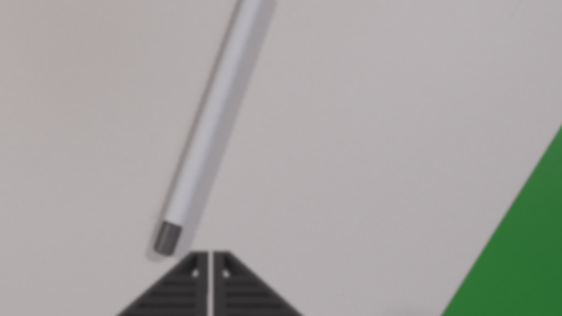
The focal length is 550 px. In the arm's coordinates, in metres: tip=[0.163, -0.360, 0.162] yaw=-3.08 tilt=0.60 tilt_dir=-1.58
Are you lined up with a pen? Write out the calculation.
Pen: pixel (212, 115)
Where the gripper would land if lowered vertically: (202, 235)
Error right in the image: about 0.004 m
Error up in the image: about 0.047 m
Image right, in the arm's axes = (cos(yaw), sin(yaw)) = (cos(-3.08), sin(-3.08)) = (-0.998, -0.062)
Image up, in the arm's axes = (-sin(yaw), cos(yaw)) = (0.062, -0.998)
Move = error right * image right + error up * image up = 0.004 * (-0.998, -0.062) + 0.047 * (0.062, -0.998) = (-0.001, -0.047) m
New position = tip + move = (0.163, -0.360) + (-0.001, -0.047) = (0.162, -0.407) m
Distance to move = sqrt((-0.001)^2 + (-0.047)^2) = 0.047 m
Lined up (within 0.02 m)? 0.047 >= 0.02, so no
